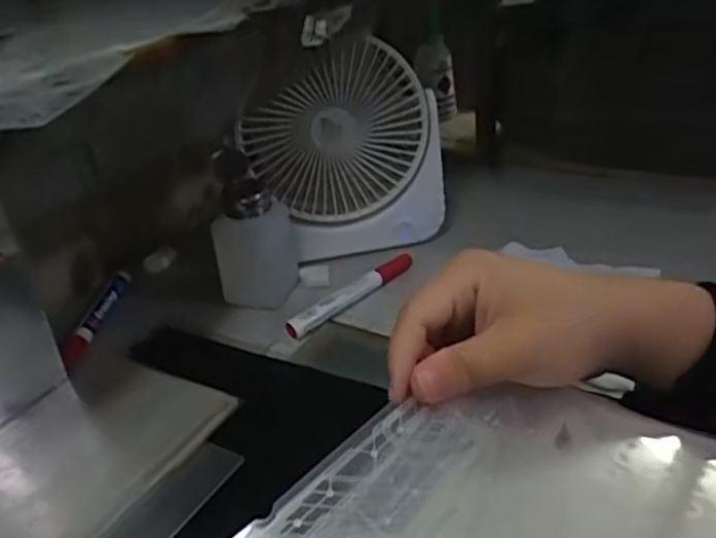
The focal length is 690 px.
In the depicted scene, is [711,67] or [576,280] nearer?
[576,280]

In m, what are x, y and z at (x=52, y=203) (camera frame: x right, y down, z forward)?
(-0.287, -0.062, 0.642)

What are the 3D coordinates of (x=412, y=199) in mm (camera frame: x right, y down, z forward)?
(49, -63, 629)

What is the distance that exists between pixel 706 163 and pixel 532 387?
658 millimetres

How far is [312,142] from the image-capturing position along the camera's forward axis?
0.606m

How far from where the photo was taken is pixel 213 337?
566 mm

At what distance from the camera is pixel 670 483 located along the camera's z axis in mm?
310

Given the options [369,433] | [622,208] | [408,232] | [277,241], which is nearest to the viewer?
[369,433]

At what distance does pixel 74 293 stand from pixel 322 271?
0.256 metres

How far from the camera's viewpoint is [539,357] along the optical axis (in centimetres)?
34.1

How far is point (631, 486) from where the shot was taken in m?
0.311

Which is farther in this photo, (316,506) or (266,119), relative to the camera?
(266,119)

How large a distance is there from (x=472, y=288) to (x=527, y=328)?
33 mm

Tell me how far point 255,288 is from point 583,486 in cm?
35.4

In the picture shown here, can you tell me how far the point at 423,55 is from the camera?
955 millimetres

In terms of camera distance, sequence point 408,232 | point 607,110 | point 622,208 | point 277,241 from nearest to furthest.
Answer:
point 277,241, point 408,232, point 622,208, point 607,110

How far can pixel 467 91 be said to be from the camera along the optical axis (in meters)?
0.947

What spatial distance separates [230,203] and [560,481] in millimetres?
343

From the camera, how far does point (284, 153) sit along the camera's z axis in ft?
2.092

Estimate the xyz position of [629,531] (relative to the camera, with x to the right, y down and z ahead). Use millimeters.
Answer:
(111, 107, 290)

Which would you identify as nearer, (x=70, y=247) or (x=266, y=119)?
(x=266, y=119)

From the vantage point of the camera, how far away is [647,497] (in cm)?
30.6

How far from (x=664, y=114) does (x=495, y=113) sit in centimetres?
23.5
